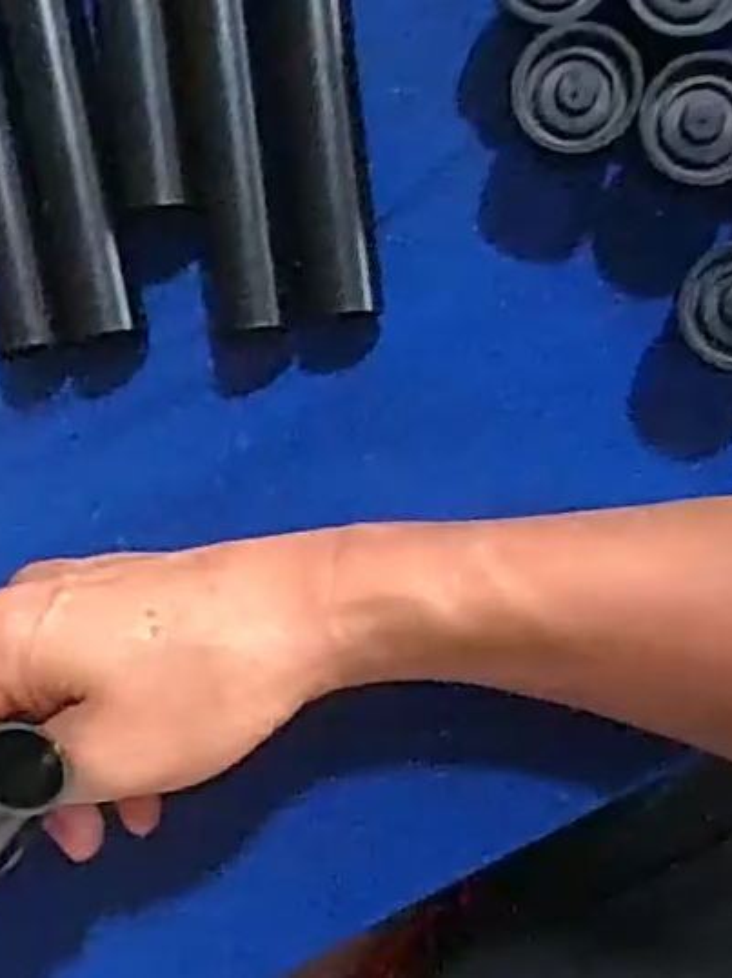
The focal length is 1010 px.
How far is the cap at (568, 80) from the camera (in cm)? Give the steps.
Edges: (509, 87), (643, 87)
Physical size: about 3.9 cm
Size in the image = 643 - 509 = 134 px
Depth = focal length * physical size / size in the image = 1010 * 3.9 / 134 = 29.4 cm
